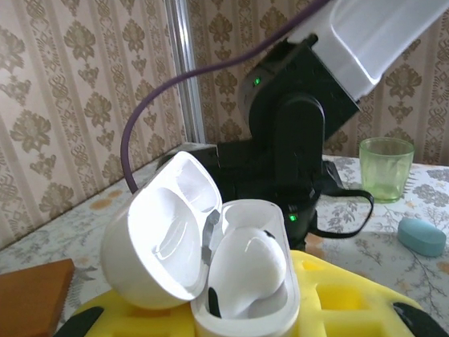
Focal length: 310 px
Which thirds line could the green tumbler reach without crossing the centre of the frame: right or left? right
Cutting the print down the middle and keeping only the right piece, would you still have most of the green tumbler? yes
